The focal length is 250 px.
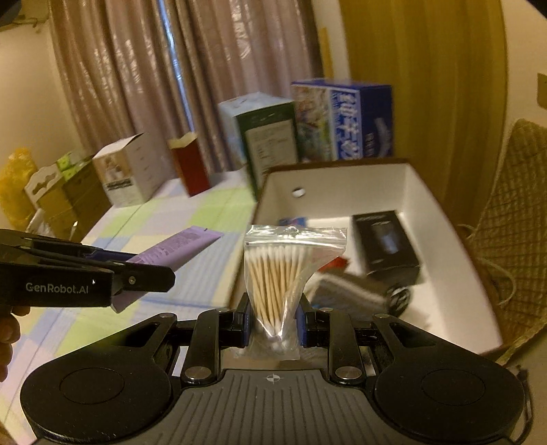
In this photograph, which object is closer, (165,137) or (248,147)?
(248,147)

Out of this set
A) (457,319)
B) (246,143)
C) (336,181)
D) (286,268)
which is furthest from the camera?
(246,143)

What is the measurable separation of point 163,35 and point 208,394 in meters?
1.677

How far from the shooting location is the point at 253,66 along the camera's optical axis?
1.216 meters

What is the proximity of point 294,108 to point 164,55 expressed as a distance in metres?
1.247

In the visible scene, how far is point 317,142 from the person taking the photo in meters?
0.625

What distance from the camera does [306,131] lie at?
0.655 meters

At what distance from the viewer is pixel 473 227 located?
729mm

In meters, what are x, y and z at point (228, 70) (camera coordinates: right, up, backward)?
(-0.254, 0.876, -1.283)

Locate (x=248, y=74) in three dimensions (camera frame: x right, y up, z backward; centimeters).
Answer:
(-13.7, 81.8, -125.4)

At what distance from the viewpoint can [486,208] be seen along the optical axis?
58.3 cm

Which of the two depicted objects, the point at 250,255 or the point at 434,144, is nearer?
the point at 250,255

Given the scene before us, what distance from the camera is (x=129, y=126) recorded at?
4.779ft

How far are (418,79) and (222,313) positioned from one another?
2.273 feet

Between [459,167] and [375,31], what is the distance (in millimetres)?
461

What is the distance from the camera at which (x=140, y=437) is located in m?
0.031

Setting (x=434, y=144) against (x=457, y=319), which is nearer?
(x=457, y=319)

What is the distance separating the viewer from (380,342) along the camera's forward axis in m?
0.073

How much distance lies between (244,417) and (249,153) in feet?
1.657

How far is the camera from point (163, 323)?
0.263 feet

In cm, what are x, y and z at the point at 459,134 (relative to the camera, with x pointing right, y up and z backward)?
(53.1, 26.1, -56.5)

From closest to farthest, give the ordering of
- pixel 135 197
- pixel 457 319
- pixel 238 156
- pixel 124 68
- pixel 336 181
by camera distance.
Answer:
1. pixel 457 319
2. pixel 336 181
3. pixel 238 156
4. pixel 135 197
5. pixel 124 68

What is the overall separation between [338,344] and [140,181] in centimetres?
74.3
